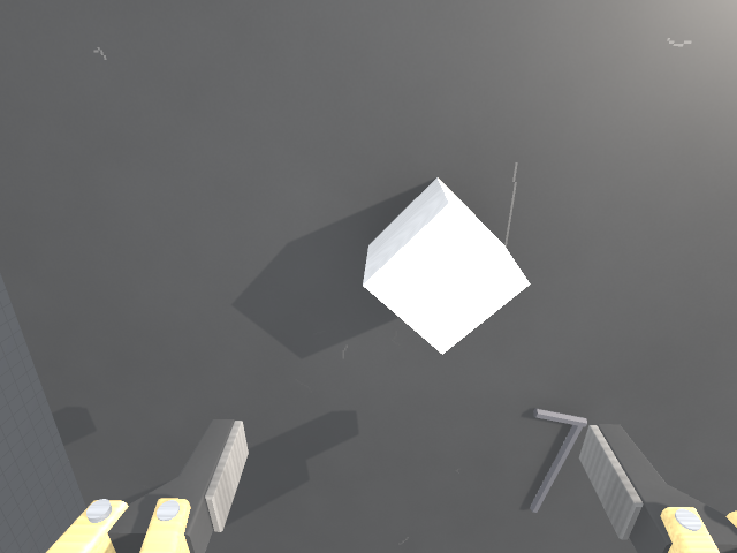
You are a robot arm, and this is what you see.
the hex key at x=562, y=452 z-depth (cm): 18
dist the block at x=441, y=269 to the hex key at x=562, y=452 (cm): 12
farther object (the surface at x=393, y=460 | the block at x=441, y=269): surface at x=393, y=460
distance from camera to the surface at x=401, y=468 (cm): 20
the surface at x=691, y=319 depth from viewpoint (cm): 16
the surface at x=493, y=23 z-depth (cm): 12
